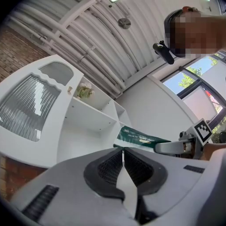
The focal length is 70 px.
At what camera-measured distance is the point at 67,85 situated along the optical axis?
1.108 feet

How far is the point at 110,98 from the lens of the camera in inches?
31.61

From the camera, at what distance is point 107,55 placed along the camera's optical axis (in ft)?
3.963

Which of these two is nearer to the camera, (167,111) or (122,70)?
(167,111)

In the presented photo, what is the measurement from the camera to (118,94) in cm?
154.8

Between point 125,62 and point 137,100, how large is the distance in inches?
38.81

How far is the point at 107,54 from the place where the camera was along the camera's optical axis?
119.0cm

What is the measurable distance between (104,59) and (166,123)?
5.804 feet

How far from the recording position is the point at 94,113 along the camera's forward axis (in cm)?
46.9

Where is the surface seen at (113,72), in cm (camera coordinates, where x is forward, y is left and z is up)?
(153.1, 0.6, 102.9)

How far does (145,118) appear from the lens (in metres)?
1.075

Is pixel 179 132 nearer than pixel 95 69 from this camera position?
Yes

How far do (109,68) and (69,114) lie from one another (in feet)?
3.530

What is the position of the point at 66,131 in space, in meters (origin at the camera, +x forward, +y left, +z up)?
(0.444, 0.345, -0.133)

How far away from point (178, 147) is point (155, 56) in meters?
2.172

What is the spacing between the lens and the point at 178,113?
71.6 centimetres
